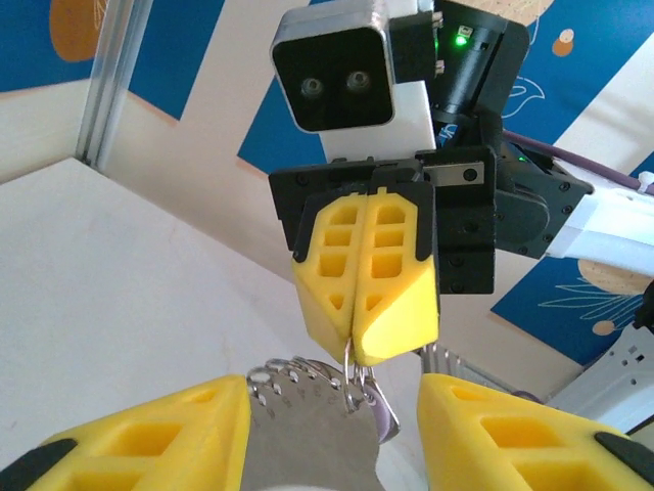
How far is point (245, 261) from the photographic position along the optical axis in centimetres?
70.0

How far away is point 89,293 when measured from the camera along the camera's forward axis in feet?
1.619

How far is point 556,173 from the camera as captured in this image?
0.839 ft

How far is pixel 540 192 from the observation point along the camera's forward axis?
249 mm

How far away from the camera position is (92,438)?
65 millimetres

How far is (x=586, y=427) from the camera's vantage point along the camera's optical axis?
66mm

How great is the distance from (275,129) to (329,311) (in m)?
0.581

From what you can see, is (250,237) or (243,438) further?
(250,237)

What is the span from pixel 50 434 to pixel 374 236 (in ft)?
1.281

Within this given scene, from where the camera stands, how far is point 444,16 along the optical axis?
0.668 ft

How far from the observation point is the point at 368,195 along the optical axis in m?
0.162

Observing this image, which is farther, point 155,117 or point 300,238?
point 155,117

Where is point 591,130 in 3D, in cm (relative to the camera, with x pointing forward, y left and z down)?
(59.0, -39.1, -16.9)

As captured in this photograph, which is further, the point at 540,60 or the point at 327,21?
the point at 540,60

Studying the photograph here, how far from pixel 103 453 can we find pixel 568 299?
0.812 m

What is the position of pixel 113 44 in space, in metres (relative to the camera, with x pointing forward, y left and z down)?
(0.614, 0.330, -0.309)

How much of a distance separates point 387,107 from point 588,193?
0.571 ft
